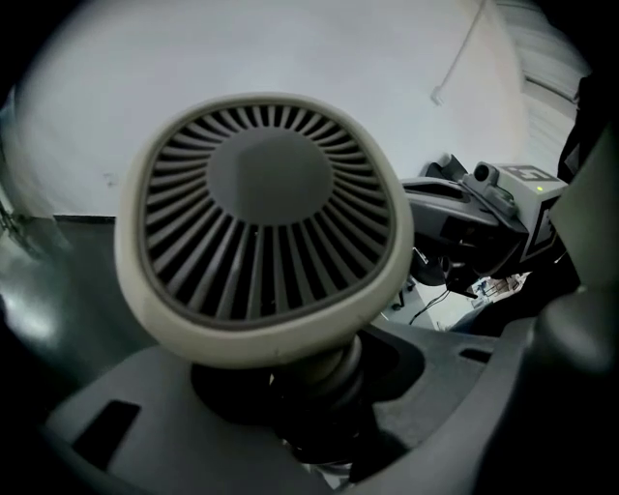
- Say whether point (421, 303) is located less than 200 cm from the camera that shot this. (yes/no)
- yes
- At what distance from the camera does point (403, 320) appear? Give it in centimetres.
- 112.9 cm
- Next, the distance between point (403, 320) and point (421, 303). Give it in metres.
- 0.481 m
